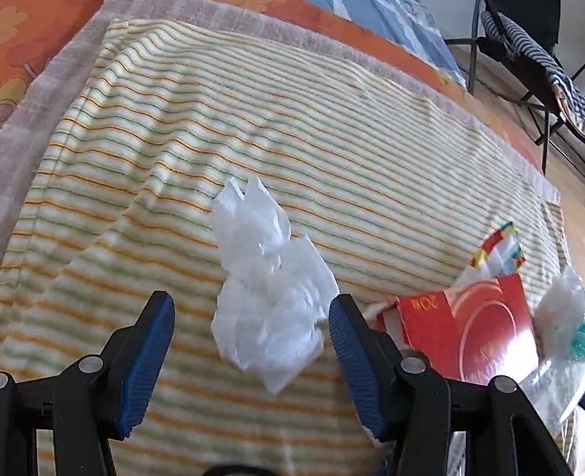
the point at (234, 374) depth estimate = 0.149 metres
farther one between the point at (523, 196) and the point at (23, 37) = the point at (523, 196)
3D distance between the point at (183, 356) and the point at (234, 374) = 0.026 metres
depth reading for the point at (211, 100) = 0.205 metres
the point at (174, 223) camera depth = 0.165 metres
